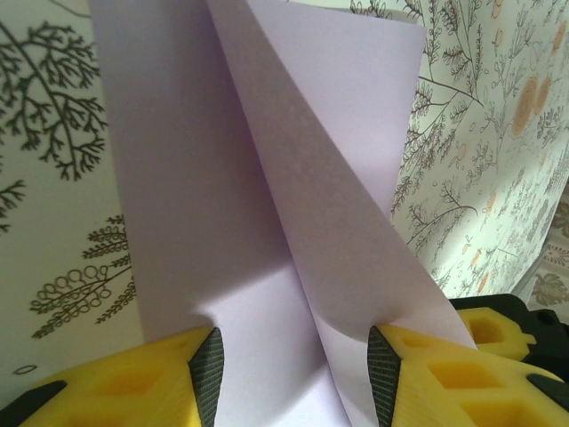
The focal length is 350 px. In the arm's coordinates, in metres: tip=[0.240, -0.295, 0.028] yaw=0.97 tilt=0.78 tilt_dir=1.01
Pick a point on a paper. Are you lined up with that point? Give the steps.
Paper: pixel (268, 178)
Going straight down, the gripper lands at: (257, 314)
Error right in the picture ≈ 0.002 m
Error up in the picture ≈ 0.043 m
Picture right, in the arm's axes = (cos(yaw), sin(yaw)) = (cos(0.97), sin(0.97)) = (0.565, 0.825)
Picture up, in the arm's axes = (-sin(yaw), cos(yaw)) = (-0.825, 0.565)
Move = error right * picture right + error up * picture up = 0.002 * (0.565, 0.825) + 0.043 * (-0.825, 0.565) = (-0.034, 0.026) m
Goal = tip + move = (0.240, -0.295) + (-0.034, 0.026) = (0.206, -0.269) m
Distance to move = sqrt((-0.034)^2 + 0.026^2) = 0.043 m
Lined up (within 0.02 m)? 0.043 >= 0.02, so no
